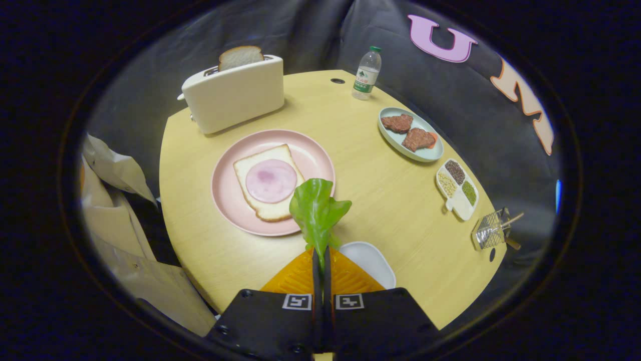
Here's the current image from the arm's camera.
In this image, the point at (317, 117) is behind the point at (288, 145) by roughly 8.1 centimeters.
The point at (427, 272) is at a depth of 22.8 centimeters.
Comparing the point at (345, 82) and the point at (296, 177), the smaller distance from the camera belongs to the point at (296, 177).
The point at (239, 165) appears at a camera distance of 24.2 centimeters.
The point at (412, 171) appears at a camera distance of 33.1 centimeters.
